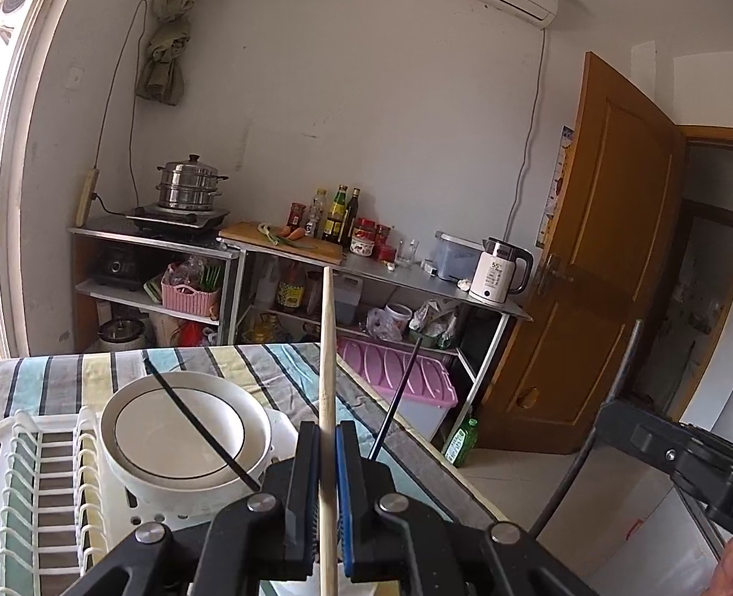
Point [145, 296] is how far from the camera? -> 49.4 inches.
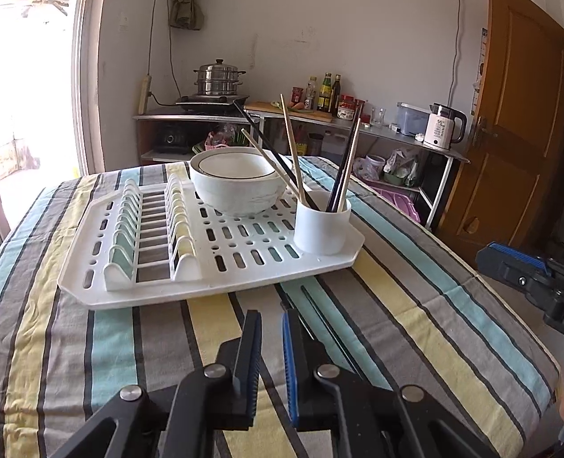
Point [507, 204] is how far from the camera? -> 53.0 inches.
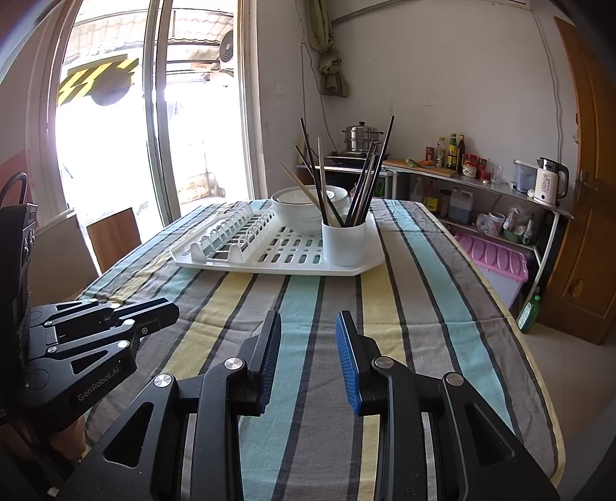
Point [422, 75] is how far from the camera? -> 46.3 inches.
